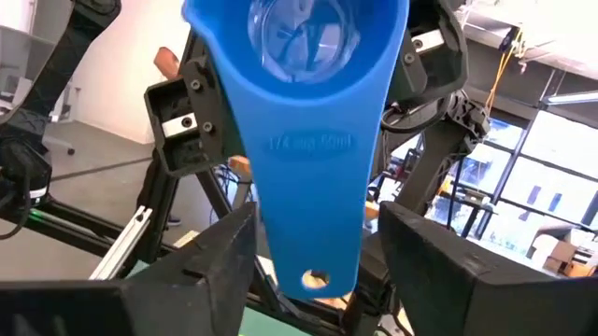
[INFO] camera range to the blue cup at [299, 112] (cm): 7.2
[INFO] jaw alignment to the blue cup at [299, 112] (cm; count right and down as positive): [-1.0, -4.2]
